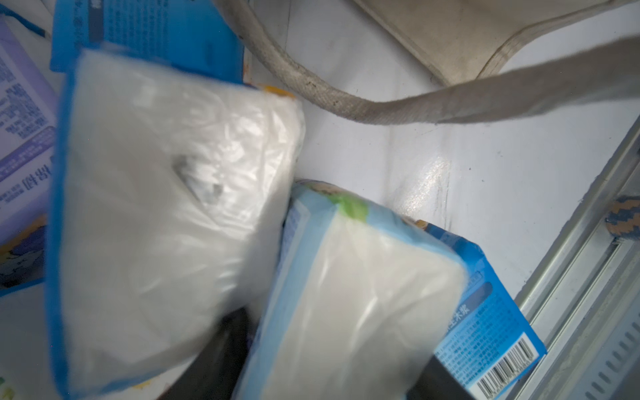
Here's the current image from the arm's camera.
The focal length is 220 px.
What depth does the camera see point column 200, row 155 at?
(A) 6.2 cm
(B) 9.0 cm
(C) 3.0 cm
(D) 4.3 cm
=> (A) 6.2 cm
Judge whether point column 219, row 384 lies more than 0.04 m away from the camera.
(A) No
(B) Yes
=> (B) Yes
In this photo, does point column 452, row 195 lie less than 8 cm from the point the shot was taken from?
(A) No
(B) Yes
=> (A) No
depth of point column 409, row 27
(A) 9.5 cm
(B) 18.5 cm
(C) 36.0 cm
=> (B) 18.5 cm
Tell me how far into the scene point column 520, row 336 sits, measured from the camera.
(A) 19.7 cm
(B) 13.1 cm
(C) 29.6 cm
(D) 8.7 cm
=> (B) 13.1 cm
